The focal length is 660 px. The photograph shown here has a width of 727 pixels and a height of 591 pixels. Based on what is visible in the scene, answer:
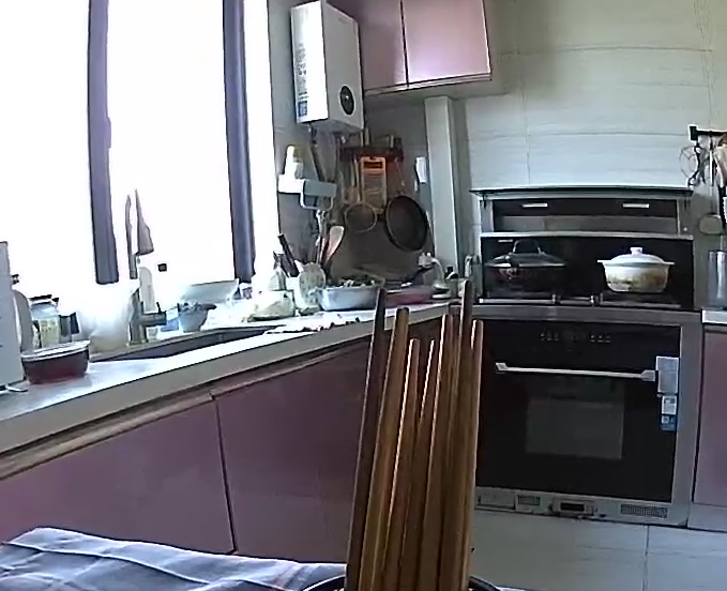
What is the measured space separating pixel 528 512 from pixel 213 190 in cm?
169.1

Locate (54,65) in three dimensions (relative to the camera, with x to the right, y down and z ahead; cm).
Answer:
(-85.5, -71.7, 166.7)

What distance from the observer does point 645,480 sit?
214.0 cm

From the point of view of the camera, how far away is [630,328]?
214.2cm

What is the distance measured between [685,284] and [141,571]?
7.990ft

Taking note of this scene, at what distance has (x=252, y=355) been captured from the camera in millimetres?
1269

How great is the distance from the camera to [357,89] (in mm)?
2770

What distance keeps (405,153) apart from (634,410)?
154.5 centimetres

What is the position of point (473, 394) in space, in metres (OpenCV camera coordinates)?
(0.047, 0.042, 0.276)

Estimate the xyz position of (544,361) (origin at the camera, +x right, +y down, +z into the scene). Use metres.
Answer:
(0.641, 0.217, 2.279)

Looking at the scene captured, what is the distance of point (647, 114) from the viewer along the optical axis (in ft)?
8.493

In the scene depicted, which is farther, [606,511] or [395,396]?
[606,511]

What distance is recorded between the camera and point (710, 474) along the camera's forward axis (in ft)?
6.664

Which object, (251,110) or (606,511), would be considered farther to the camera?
(251,110)

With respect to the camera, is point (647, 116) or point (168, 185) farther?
point (647, 116)

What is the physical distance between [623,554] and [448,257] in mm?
1476

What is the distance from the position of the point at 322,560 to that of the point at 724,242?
6.711 feet

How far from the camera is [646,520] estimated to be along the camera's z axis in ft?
7.018

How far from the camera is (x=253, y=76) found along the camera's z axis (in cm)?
248.1

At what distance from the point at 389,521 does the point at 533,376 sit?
7.034 feet

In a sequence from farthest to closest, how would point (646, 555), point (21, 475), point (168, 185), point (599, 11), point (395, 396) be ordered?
point (599, 11) > point (168, 185) > point (646, 555) > point (21, 475) > point (395, 396)

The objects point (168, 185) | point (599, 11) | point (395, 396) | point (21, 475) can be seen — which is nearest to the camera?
point (395, 396)

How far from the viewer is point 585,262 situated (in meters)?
2.521
